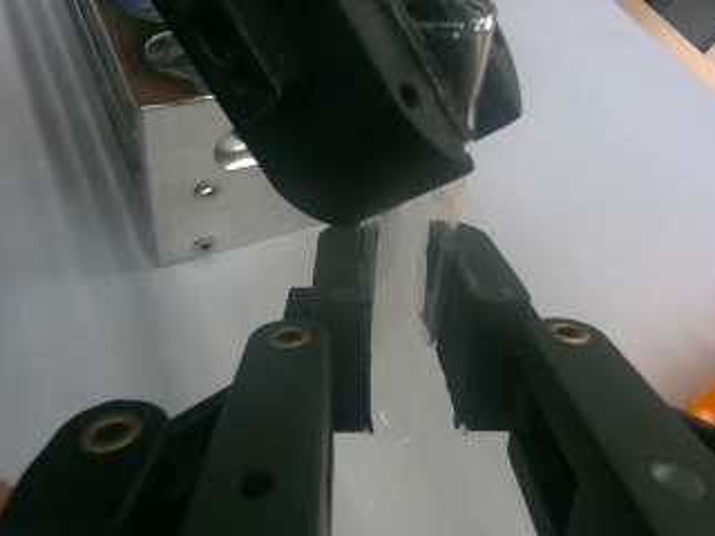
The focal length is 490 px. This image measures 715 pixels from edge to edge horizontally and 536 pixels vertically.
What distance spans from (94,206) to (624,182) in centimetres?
27.0

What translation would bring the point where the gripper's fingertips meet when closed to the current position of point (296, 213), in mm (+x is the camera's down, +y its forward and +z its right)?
(-27, 75, -34)

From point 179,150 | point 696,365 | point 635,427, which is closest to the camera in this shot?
point 635,427

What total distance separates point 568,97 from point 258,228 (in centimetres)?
23.3

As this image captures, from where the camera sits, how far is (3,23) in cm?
21.6

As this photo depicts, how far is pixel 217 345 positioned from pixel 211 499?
12.4cm

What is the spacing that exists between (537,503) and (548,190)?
21.3 centimetres

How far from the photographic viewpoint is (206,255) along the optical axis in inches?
7.13

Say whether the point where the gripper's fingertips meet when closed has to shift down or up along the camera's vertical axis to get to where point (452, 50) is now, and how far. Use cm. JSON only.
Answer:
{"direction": "up", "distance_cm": 3.1}

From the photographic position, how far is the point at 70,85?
8.17 inches

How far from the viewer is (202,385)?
0.514 feet

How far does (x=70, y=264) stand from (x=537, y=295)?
18.4cm

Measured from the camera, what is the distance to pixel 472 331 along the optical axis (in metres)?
0.076

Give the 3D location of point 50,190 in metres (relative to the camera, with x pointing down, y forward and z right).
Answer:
(-0.028, 0.179, -0.113)

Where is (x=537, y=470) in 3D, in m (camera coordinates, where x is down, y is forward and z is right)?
(0.029, 0.069, 0.026)

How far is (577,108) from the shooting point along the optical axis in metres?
0.305

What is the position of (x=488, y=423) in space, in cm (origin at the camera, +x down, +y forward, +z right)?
(2.6, 8.2, 2.2)

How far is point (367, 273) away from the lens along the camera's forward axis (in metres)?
0.081

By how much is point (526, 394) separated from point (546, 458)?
1.0 centimetres

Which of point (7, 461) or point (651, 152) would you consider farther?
point (651, 152)

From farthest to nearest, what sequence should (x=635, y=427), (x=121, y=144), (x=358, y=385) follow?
(x=121, y=144)
(x=358, y=385)
(x=635, y=427)

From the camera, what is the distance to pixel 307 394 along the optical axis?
61mm

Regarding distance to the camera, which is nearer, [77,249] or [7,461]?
[7,461]

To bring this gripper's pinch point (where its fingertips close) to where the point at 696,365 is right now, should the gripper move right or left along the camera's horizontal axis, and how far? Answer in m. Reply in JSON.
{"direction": "right", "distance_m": 0.143}

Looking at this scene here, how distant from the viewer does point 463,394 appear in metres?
0.080

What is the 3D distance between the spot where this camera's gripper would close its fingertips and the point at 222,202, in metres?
0.077

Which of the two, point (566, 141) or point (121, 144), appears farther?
point (566, 141)
